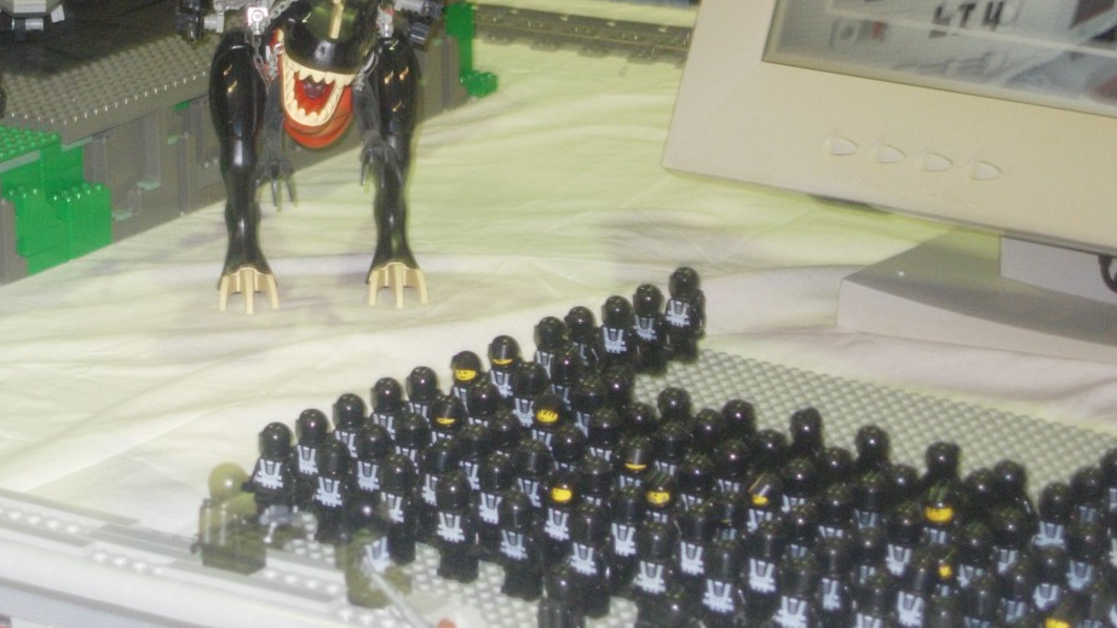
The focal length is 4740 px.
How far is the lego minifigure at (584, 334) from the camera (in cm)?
209.5
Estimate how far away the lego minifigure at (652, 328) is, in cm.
212.5
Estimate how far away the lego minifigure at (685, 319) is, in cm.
214.6
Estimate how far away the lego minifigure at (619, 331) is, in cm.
210.8
